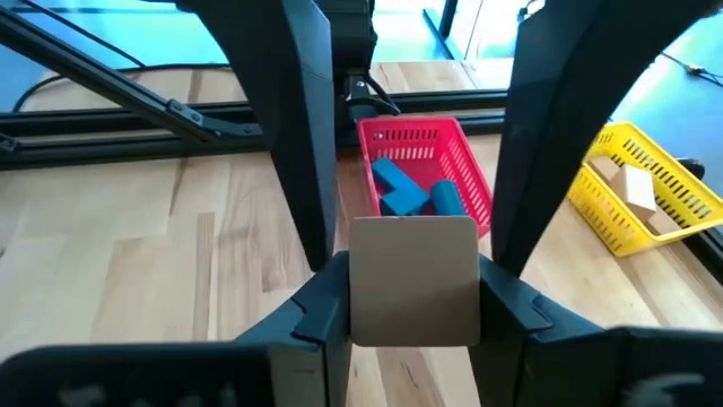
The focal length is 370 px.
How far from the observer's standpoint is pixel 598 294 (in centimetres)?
34.9

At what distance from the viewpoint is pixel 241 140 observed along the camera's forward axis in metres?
0.42

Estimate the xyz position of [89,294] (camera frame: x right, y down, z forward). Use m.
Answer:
(-0.233, 0.075, 0.305)

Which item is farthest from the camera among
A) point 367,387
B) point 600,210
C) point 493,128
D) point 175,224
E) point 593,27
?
point 493,128

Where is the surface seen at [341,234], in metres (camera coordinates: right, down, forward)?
(-0.026, 0.030, 0.368)

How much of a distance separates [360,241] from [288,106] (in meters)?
0.04

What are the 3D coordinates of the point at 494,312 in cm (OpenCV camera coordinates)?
(2.6, 2.2, 7.5)

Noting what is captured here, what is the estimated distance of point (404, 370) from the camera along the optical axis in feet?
0.95

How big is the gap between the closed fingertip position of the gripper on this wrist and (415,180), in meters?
0.32

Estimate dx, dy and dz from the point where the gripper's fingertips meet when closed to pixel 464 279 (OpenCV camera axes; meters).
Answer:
(0.012, -0.001, -0.024)

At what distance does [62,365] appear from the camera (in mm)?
36

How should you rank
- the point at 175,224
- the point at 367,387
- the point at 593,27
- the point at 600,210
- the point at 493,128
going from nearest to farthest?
the point at 593,27 → the point at 367,387 → the point at 175,224 → the point at 600,210 → the point at 493,128

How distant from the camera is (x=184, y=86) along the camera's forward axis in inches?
19.49

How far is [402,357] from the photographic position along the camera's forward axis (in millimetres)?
297

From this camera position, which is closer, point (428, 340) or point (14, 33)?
point (428, 340)

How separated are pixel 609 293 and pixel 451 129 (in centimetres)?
22.9

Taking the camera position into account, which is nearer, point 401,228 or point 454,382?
point 401,228

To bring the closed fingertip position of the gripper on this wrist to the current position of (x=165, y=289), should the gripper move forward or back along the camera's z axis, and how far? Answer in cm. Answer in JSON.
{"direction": "forward", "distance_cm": 20.5}

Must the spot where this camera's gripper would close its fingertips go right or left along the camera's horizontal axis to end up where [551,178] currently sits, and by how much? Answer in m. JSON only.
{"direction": "right", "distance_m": 0.029}

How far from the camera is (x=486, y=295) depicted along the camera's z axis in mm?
80

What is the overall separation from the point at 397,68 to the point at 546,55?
0.53 m

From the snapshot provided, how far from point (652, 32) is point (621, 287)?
37.2 centimetres

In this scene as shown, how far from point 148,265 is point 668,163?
554 mm

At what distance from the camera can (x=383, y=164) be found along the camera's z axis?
16.12 inches

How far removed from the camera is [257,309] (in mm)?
312

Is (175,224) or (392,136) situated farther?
(392,136)
